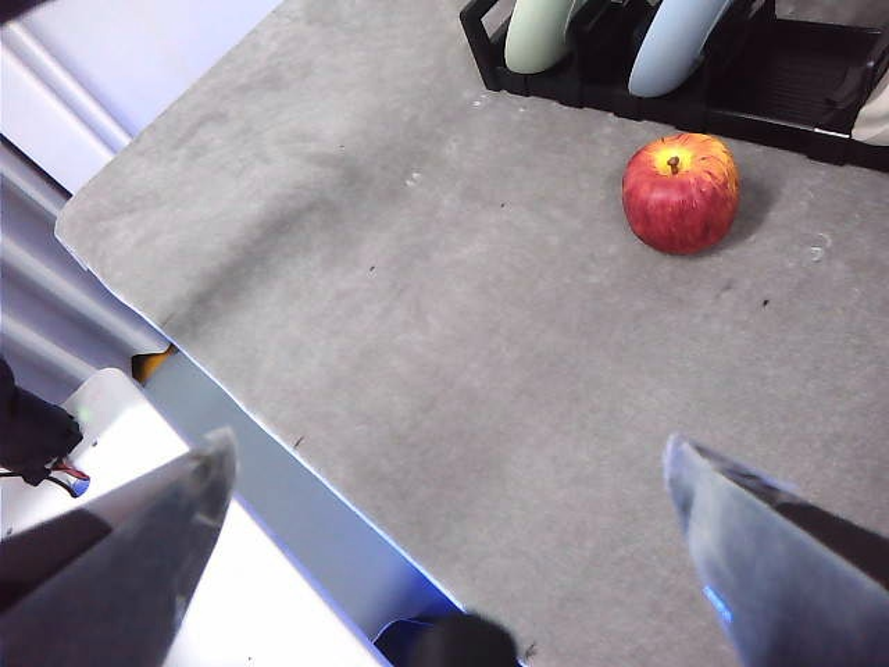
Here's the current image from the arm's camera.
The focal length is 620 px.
Give the horizontal offset in the image from the fingertips to the apple. I need it in cm. Use signs: + is right.
13.8
How far in the gripper's pointing direction does the apple lie beyond the fingertips? I need it in cm.
27.3
